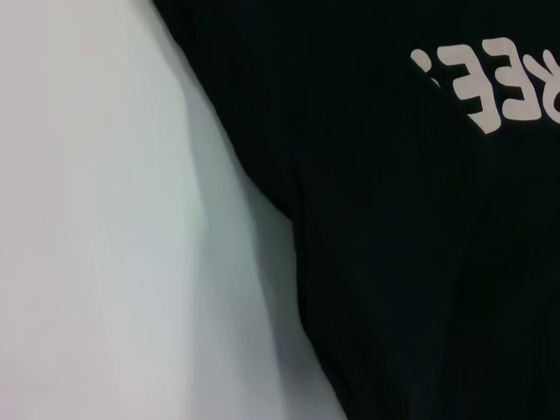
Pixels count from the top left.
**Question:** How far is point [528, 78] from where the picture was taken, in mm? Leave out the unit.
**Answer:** 312

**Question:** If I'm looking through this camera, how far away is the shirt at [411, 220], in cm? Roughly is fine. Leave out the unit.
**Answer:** 24

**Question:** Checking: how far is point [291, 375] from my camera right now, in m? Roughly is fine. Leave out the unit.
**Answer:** 0.22

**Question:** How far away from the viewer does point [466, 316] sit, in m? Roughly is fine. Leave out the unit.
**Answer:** 0.25

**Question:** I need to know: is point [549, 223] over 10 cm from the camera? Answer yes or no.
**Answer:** yes

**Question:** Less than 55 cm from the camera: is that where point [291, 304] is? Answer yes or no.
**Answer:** yes

